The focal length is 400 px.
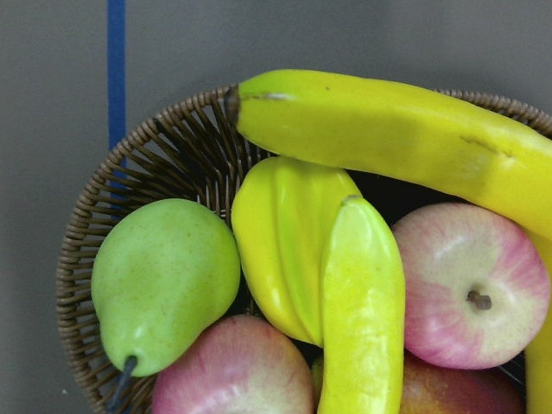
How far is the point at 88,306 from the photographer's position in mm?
221

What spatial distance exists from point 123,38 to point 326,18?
0.385 feet

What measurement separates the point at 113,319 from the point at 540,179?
0.18 meters

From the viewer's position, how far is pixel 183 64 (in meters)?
0.23

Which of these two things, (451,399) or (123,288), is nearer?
(123,288)

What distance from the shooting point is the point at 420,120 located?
16.5 cm

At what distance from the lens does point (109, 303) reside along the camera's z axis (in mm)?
169

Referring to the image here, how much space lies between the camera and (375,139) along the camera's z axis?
0.552 ft

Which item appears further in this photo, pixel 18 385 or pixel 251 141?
pixel 18 385

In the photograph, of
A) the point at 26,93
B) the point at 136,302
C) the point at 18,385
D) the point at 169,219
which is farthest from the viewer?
the point at 18,385

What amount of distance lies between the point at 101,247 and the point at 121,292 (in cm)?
3.4

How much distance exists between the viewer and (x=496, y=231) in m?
0.18

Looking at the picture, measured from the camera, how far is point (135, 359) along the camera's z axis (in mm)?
160

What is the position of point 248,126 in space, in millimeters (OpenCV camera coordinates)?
(-11, -33, 166)

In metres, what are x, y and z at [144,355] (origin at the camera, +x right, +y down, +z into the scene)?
(-0.052, 0.059, 0.160)

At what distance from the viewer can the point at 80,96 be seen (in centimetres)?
23.4

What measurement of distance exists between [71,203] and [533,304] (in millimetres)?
251

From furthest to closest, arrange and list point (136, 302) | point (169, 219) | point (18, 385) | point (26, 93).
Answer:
point (18, 385), point (26, 93), point (169, 219), point (136, 302)

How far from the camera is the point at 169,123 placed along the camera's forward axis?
20.0 centimetres

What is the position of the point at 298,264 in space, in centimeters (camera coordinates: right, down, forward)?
(1.0, 2.6, 18.0)

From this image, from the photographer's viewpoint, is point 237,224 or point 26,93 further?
point 26,93

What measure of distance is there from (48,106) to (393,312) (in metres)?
0.22
